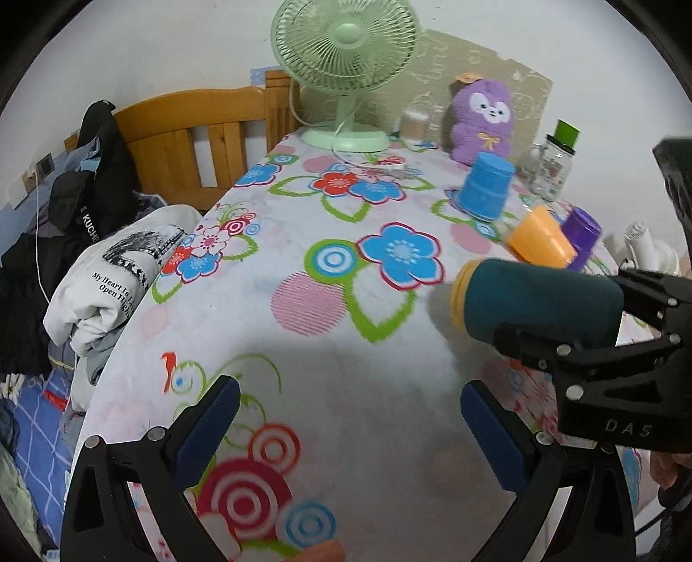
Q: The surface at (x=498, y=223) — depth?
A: 0.312 m
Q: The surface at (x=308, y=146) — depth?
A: 0.414 m
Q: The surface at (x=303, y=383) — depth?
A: 0.158 m
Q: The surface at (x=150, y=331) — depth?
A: 0.164 m
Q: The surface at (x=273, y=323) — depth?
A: 0.184 m
